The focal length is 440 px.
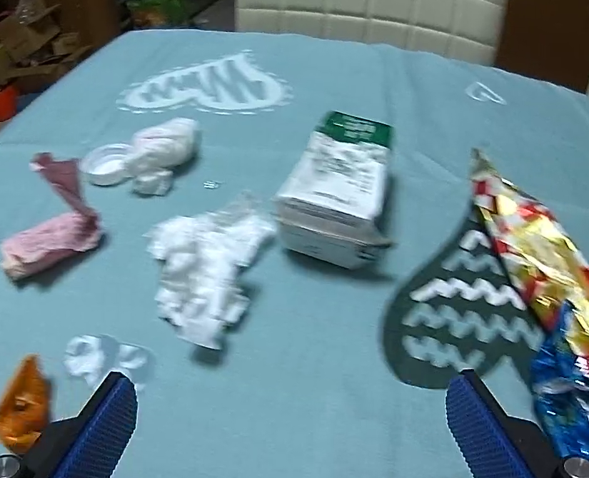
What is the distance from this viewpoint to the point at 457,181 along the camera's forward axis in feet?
1.03

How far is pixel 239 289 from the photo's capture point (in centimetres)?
21.6

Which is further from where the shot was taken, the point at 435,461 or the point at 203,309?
the point at 203,309

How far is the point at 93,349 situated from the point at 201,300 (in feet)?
0.21

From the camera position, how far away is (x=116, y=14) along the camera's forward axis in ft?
6.46

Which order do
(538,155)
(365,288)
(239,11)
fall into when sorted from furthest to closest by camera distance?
(239,11) > (538,155) > (365,288)

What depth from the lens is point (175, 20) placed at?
2.33 meters

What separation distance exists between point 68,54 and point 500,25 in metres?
2.07

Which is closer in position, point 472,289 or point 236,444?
point 236,444

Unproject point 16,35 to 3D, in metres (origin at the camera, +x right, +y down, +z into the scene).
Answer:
(-1.371, -1.041, 1.704)

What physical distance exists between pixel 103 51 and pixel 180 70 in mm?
159

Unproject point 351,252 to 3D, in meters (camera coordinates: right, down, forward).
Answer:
(0.030, 0.007, 0.233)

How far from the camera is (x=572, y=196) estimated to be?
310 millimetres

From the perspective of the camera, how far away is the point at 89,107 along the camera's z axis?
39.2 centimetres

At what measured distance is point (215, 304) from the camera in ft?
0.68

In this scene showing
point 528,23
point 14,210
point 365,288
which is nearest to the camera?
point 365,288

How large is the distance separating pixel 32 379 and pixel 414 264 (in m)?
0.22

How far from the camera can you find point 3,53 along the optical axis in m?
1.75

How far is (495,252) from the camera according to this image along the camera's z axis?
26.1cm

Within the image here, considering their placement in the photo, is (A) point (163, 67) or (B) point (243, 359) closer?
(B) point (243, 359)

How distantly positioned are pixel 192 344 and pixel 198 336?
0.065ft

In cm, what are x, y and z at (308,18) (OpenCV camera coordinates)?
(2.1, -32.7, 59.6)

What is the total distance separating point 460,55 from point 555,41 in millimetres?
1425
